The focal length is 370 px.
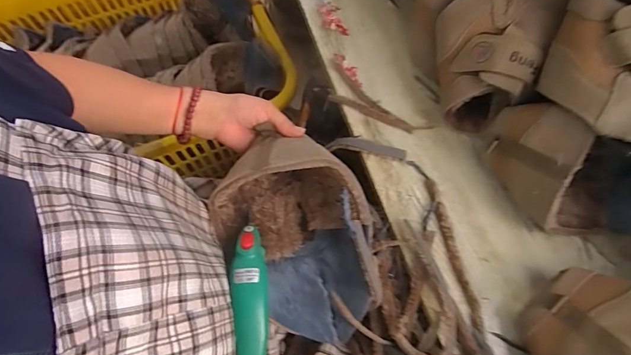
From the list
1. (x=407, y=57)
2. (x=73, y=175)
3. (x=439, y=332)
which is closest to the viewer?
(x=73, y=175)

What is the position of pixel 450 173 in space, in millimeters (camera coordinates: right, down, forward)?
(181, -6, 494)

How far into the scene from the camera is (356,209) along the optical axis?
1.354ft

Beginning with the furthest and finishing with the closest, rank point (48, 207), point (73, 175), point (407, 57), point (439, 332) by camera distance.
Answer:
point (407, 57) → point (439, 332) → point (73, 175) → point (48, 207)

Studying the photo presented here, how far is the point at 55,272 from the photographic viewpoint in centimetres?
20.4

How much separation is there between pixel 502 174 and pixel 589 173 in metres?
0.107

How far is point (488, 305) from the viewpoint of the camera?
1.423 feet

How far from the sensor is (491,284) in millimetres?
443

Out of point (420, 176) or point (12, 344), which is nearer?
point (12, 344)

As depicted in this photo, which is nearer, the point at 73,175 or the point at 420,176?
the point at 73,175

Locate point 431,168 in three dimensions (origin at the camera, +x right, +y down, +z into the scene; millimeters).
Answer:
(157, -12, 498)

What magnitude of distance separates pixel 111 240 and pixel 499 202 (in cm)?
44.1

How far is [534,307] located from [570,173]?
0.148 metres

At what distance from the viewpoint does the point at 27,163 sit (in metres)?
0.216

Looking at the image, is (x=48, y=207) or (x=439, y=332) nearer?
(x=48, y=207)

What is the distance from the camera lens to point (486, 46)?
0.441 meters

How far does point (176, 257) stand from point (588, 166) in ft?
1.597

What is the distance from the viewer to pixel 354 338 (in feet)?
1.536

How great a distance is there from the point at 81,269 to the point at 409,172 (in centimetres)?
38.5

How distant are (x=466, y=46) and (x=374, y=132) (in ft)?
0.514

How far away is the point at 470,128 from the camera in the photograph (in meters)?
0.510

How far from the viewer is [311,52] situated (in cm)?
119.5

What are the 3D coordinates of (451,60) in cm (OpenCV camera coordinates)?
(17.2, -14.7, 46.7)
